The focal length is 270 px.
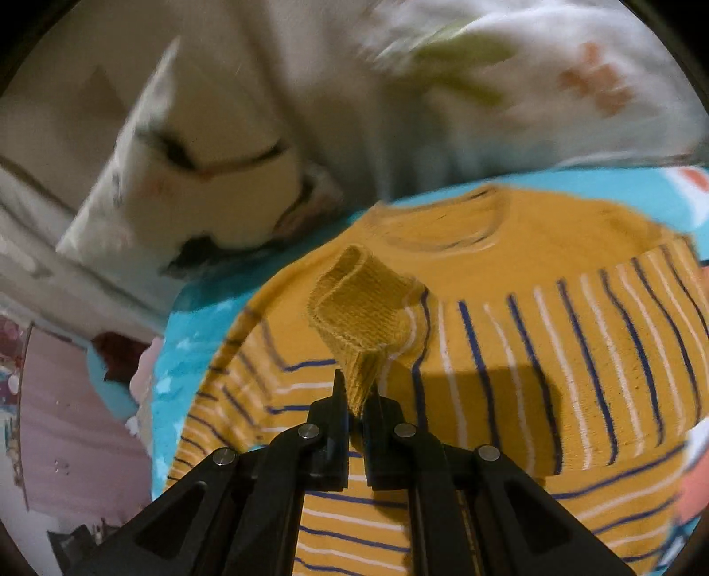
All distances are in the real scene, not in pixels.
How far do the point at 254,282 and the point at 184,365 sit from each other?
0.191m

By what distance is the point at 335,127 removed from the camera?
252mm

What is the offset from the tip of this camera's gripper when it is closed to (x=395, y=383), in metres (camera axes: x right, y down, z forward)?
(0.032, 0.022, 0.065)

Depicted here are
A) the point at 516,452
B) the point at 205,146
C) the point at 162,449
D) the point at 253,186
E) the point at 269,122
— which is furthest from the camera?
the point at 162,449

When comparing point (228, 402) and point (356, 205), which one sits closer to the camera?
point (228, 402)

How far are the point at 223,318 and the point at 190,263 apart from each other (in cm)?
10.0

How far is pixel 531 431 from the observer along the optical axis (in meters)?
0.130

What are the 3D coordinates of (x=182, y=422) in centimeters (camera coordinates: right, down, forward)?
(-25.9, 18.0, 33.6)

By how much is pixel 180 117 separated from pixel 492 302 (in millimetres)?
267

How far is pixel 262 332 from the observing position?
28.5 centimetres

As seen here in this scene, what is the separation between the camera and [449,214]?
0.763 ft

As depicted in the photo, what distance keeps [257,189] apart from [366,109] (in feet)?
0.454

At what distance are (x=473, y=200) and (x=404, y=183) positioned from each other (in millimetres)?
129

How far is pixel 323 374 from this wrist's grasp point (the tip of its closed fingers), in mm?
110

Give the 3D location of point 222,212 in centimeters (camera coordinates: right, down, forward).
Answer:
(-12.8, -9.2, 24.1)

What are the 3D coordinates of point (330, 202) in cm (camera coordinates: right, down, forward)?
(-2.5, -12.5, 31.6)

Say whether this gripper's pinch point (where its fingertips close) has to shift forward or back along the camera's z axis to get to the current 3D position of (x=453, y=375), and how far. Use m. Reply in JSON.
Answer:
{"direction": "forward", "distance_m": 0.046}

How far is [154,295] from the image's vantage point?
0.468m

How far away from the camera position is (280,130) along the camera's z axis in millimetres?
213

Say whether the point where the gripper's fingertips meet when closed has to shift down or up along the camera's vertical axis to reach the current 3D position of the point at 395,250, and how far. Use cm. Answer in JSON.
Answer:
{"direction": "up", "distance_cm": 8.7}

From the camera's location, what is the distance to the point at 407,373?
193 mm

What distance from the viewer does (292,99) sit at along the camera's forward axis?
0.213 m

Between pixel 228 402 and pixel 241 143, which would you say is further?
pixel 228 402

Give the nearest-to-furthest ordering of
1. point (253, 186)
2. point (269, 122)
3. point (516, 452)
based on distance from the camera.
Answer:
1. point (516, 452)
2. point (269, 122)
3. point (253, 186)

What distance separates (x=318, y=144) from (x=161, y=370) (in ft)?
1.501

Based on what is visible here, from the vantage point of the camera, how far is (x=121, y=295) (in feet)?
1.345

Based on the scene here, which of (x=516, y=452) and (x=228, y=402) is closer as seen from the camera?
(x=516, y=452)
